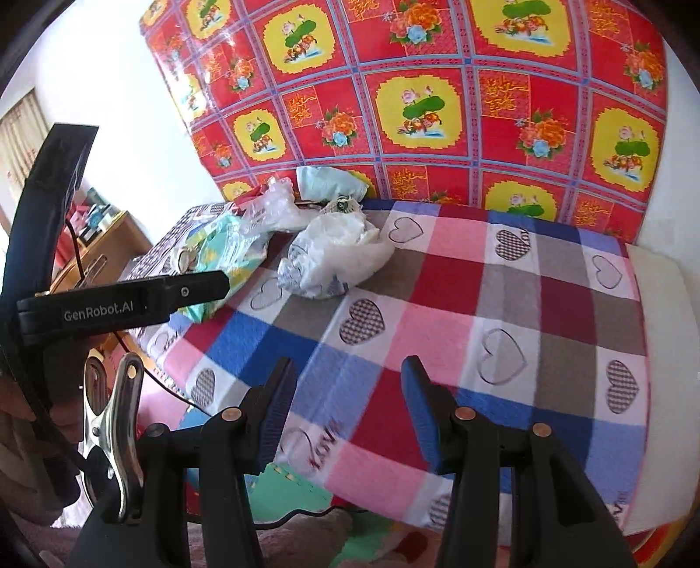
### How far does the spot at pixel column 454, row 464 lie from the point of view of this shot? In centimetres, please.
6.3 centimetres.

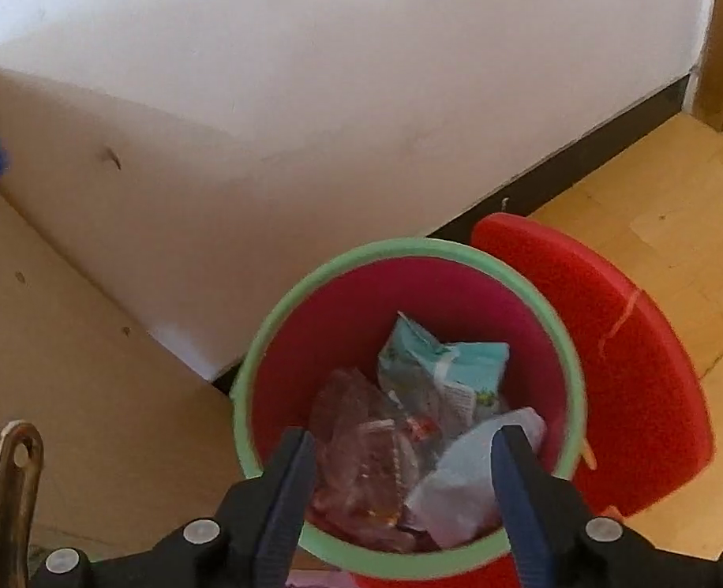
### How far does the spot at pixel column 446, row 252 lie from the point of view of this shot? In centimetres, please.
37.0 centimetres.

